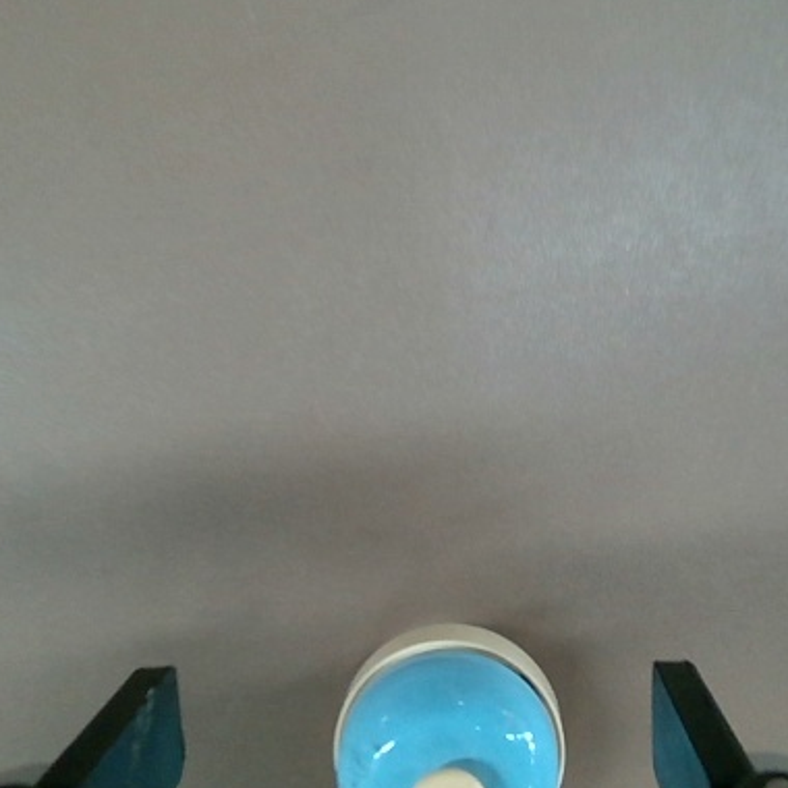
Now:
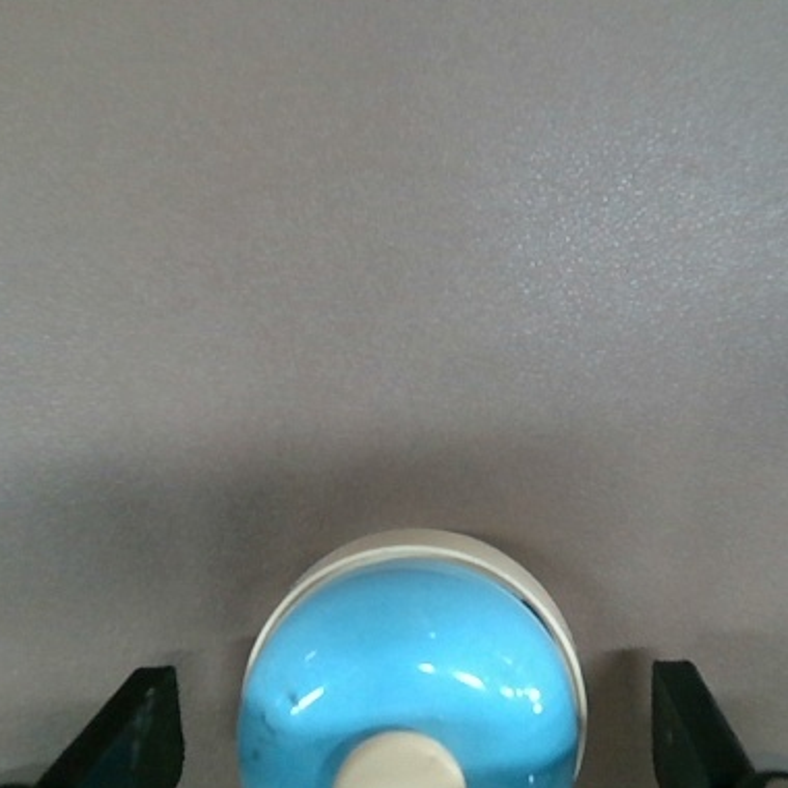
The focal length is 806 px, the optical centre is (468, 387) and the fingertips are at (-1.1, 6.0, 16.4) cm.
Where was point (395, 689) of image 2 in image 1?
[441, 741]
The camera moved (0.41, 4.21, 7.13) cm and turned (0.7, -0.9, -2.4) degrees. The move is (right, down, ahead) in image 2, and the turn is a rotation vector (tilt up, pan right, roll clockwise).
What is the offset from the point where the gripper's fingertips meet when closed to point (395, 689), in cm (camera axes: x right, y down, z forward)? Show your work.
Same point in image 1: (441, 741)
Lens distortion: small
Corrected for the turn = (441, 741) rotated by (-0.7, 0.9, 2.4) degrees = (438, 751)
Parallax in y = 751 - 689 = 62 px
Pixels from centre = 751 - 387 = 364 px
Depth = (focal length × move down - pixels from centre × move ahead) / parallax = (806 × 4.21 - 364 × 7.13) / 62 = (3393.26 - 2595.32) / 62 = 797.94 / 62 = 12.9 cm
Right of the camera = (x - centre x) × depth / focal length = (395 - 468) × 12.9 / 806 = -1.2 cm
Down from the camera = (y - centre y) × depth / focal length = (689 - 387) × 12.9 / 806 = 4.8 cm
Offset = (right, down, depth) - fingertips = (-1.2, 4.8, 12.9) - (-1.1, 6.0, 16.4) = (-0.1, -1.2, -3.5) cm
Between the fingers? maybe
